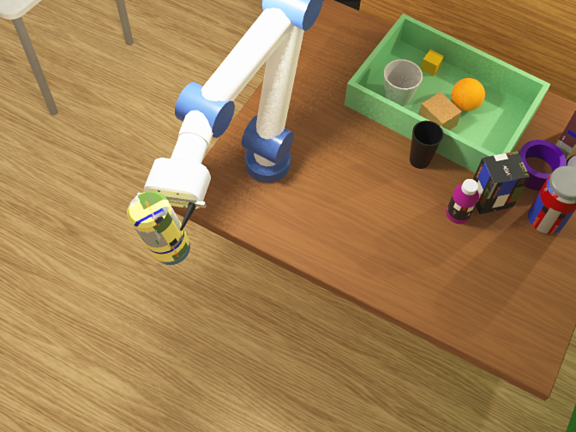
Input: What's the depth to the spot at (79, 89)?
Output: around 252 centimetres
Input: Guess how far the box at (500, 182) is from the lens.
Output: around 145 centimetres
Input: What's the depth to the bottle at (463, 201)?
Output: around 147 centimetres
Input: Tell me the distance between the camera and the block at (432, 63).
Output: around 171 centimetres
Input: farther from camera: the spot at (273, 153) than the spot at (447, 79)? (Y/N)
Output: N
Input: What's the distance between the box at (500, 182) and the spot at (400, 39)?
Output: around 52 centimetres
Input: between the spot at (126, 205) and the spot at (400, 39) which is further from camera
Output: the spot at (126, 205)
